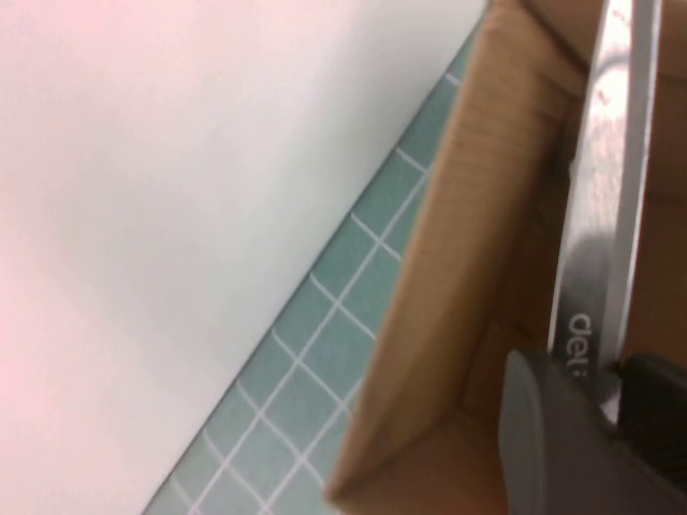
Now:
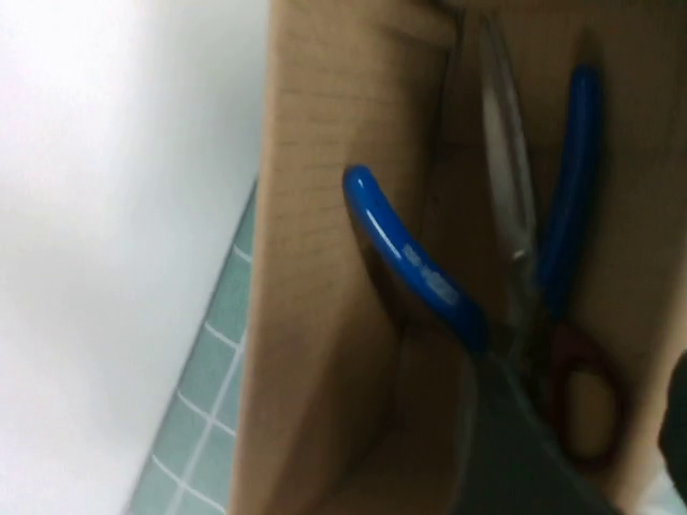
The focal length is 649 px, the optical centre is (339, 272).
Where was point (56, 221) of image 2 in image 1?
[237, 156]
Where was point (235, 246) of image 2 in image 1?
[353, 213]
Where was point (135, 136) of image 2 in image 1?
[312, 99]
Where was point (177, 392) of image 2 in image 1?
[272, 329]
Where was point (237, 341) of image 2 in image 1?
[336, 296]
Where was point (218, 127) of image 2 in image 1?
[373, 104]
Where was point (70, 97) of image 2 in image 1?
[278, 56]
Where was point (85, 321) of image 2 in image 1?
[229, 246]
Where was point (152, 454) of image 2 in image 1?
[237, 380]
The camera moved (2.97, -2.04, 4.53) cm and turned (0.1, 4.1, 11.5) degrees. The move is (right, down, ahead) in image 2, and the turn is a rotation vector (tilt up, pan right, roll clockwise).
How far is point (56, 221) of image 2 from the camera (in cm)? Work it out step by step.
Same point in image 1: (237, 156)
Lens distortion: small
Corrected for the turn = (237, 156) rotated by (-0.1, -4.1, -11.5) degrees = (168, 183)
Parallax in x = 168 − 56 = 112 px
Pixels from centre = 168 − 339 = -171 px
Depth = (focal length × move right − pixels from centre × move ahead) ÷ parallax = (649 × 2.97 − (-171) × 4.53) ÷ 112 = (1927.53 − (-774.63)) ÷ 112 = 2702.16 ÷ 112 = 24.1 cm
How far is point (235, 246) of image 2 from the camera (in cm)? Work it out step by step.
Same point in image 1: (353, 213)
Lens distortion: small
Corrected for the turn = (353, 213) rotated by (-0.1, -4.1, -11.5) degrees = (295, 217)
Parallax in x = 295 − 235 = 60 px
Pixels from centre = 295 − 339 = -44 px
Depth = (focal length × move right − pixels from centre × move ahead) ÷ parallax = (649 × 2.97 − (-44) × 4.53) ÷ 60 = (1927.53 − (-199.32)) ÷ 60 = 2126.85 ÷ 60 = 35.4 cm
